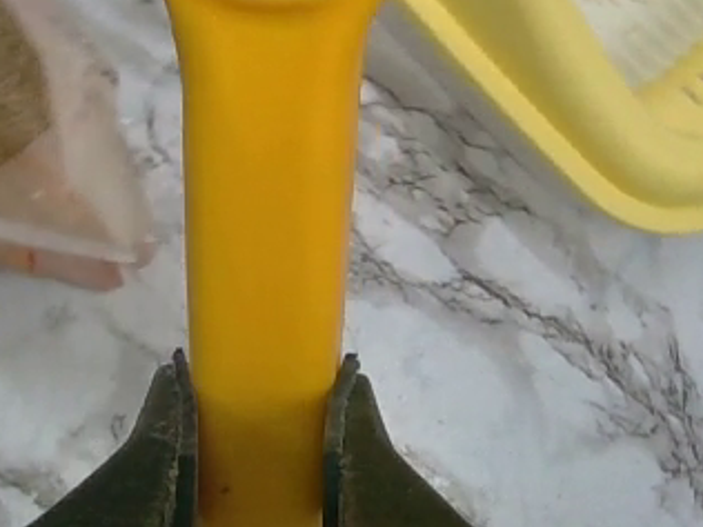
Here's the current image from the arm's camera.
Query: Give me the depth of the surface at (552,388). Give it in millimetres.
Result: 473 millimetres
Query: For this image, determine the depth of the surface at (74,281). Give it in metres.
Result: 0.419 metres
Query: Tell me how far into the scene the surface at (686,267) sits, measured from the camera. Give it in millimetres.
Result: 500 millimetres
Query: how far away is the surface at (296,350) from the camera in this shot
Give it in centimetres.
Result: 11.7 centimetres
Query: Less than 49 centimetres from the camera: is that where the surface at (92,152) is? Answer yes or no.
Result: Yes
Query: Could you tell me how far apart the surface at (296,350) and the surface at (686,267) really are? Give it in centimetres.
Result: 43.0 centimetres
